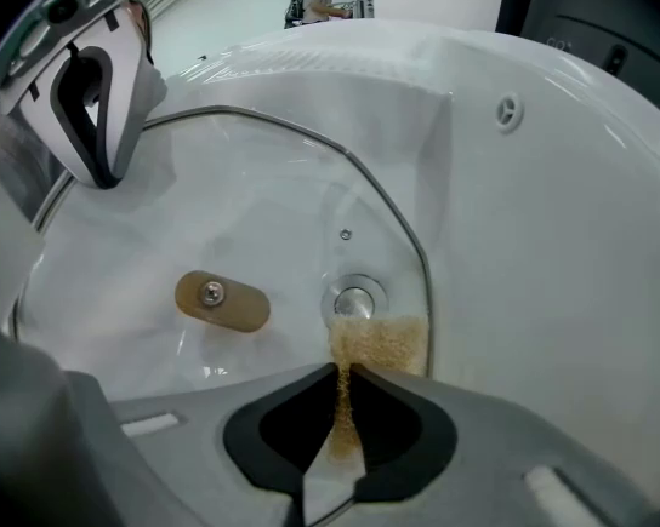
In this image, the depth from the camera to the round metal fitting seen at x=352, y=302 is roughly 6.3 inches.
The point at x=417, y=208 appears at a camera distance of 6.7 inches.
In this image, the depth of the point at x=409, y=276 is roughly 6.1 inches.
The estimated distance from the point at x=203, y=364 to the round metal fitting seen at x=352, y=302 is 5.8 inches.
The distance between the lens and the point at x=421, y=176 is 6.9 inches.
